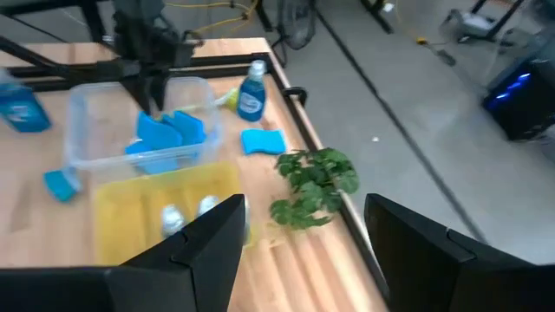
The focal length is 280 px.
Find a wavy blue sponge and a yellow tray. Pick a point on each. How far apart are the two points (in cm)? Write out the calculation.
Wavy blue sponge: at (263, 141), depth ≈ 70.2 cm
Yellow tray: at (130, 203), depth ≈ 56.1 cm
Difference across the image ≈ 28.8 cm
Depth difference = 70.2 - 56.1 = 14.1 cm
Distance = sqrt(difference across the image^2 + depth difference^2) = sqrt(28.8^2 + 14.1^2) = 32.1 cm
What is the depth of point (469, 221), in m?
1.776
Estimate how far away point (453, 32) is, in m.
3.283
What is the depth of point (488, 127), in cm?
238.0
